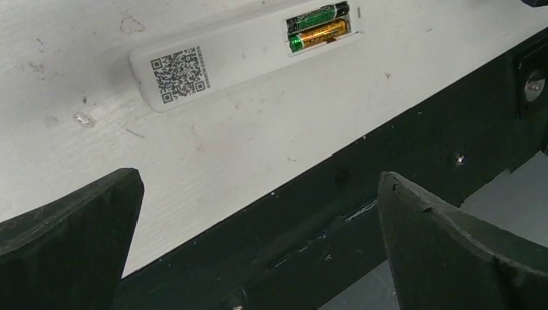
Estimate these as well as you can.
Estimate depth: the surface at (x=138, y=303).
30.2 centimeters
Kindly provide the distance between the surface at (x=55, y=309) and the surface at (x=1, y=173).
17.1 centimeters
Would you say the surface at (x=1, y=173) is behind the surface at (x=128, y=172), depth-wise, from the camera's view? True or false?
True
Can you tell if the surface at (x=19, y=107) is closer to the camera than the surface at (x=305, y=72)? True or false?
True
Guess how far the surface at (x=55, y=309) is from the lens.
9.6 centimeters
the depth at the surface at (x=348, y=29)?
28.0 centimeters
Any idea how far the surface at (x=138, y=303) is from the surface at (x=19, y=107)?
15.3 centimeters
Compute the norm of the vector from the surface at (x=128, y=172) to the surface at (x=348, y=29).
18.9 centimeters
